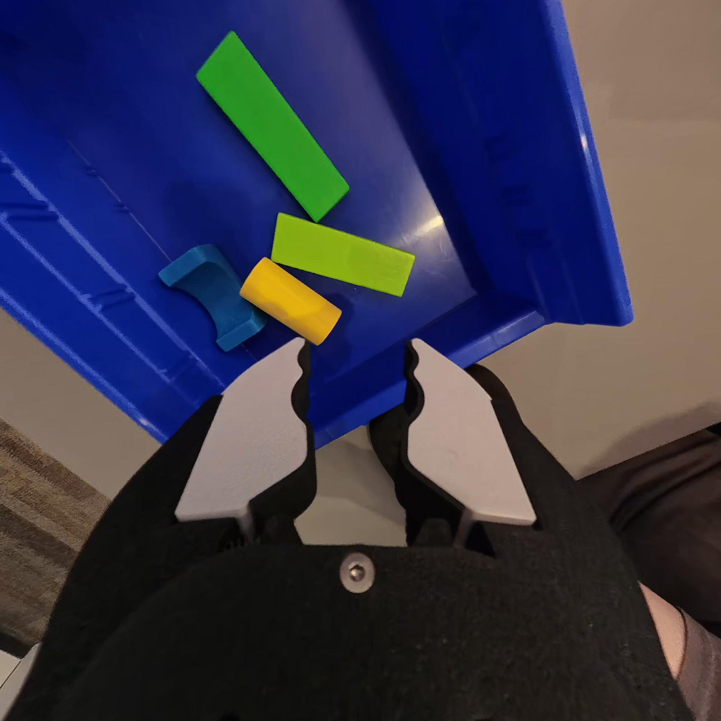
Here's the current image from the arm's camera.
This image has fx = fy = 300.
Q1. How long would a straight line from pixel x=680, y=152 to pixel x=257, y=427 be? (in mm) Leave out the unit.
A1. 304

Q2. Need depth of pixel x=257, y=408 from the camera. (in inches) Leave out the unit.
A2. 3.4

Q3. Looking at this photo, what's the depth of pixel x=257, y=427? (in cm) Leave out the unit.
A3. 8.1

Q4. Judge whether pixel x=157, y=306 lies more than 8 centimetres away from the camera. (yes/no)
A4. Yes.

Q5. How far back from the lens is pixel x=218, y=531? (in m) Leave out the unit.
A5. 0.058

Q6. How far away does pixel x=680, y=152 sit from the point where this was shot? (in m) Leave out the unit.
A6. 0.197

